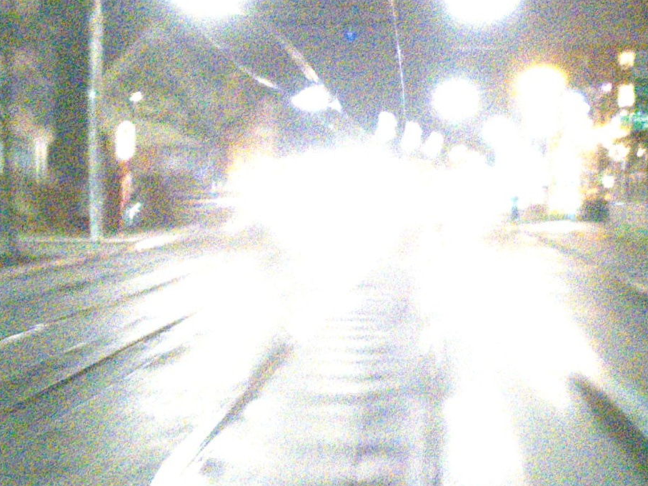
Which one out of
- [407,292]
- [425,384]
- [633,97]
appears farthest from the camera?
[633,97]

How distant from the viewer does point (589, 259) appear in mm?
27885

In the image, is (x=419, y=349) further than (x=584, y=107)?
No

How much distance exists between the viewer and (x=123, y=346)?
12357 mm

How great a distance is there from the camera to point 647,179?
32.9 meters

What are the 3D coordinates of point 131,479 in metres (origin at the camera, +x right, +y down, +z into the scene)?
(-1.04, 1.23, 6.51)

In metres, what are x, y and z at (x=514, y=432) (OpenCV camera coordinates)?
(1.27, 1.21, 7.70)

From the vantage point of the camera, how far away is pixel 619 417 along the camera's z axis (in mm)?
8195

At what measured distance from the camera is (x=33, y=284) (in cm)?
2139

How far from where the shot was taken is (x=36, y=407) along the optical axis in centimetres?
893

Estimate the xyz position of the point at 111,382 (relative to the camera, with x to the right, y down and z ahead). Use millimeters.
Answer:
(-1762, 1109, 9977)

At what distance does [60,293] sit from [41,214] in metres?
25.6

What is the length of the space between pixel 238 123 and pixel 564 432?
5163cm

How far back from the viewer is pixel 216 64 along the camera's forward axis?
55366 millimetres

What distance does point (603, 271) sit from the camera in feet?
82.6

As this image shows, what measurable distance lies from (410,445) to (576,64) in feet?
174

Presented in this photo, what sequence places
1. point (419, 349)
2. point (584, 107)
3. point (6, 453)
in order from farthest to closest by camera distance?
point (584, 107) > point (419, 349) > point (6, 453)

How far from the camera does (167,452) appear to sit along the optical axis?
23.5ft

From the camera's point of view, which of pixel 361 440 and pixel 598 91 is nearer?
pixel 361 440

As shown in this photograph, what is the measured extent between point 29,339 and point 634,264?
52.3 ft

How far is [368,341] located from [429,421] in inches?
172

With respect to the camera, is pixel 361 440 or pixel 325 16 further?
pixel 325 16

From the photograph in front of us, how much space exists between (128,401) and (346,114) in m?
27.0
